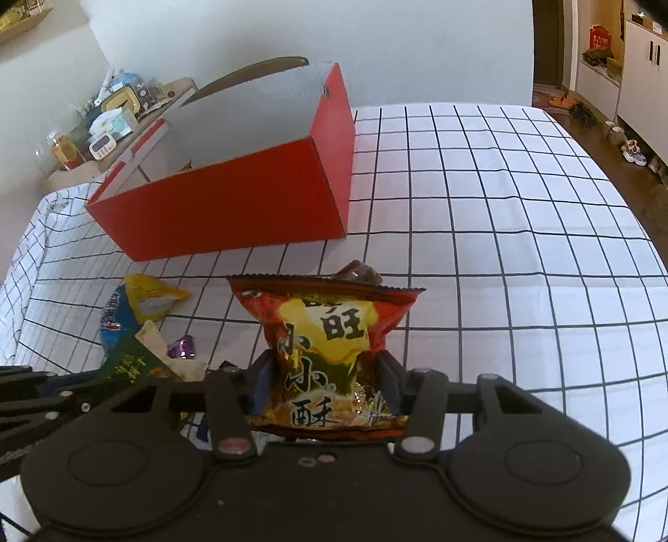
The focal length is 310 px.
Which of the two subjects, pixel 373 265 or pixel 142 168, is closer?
pixel 373 265

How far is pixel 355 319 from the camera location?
0.13 metres

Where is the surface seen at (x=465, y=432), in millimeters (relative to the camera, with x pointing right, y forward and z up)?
(85, 164, -92)

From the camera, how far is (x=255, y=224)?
0.27m

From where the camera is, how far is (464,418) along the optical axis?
0.17 metres

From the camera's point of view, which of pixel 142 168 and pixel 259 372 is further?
pixel 142 168

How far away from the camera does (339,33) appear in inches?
31.00

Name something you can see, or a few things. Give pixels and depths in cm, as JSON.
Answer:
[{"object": "red snack bag", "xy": [324, 355], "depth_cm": 12.5}]

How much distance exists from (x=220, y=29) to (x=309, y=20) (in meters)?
0.33

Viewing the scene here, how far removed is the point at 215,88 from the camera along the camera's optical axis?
775mm

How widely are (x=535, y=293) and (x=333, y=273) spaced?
0.17 metres

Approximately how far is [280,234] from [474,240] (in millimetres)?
174

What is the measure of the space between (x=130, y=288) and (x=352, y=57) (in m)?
1.03

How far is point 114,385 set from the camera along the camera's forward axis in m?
0.15

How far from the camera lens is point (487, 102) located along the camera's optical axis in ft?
2.99

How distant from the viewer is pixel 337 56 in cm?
86.4

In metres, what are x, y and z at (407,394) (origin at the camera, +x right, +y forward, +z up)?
(0.024, 0.088, -0.033)

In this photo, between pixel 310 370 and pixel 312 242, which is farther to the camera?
pixel 312 242
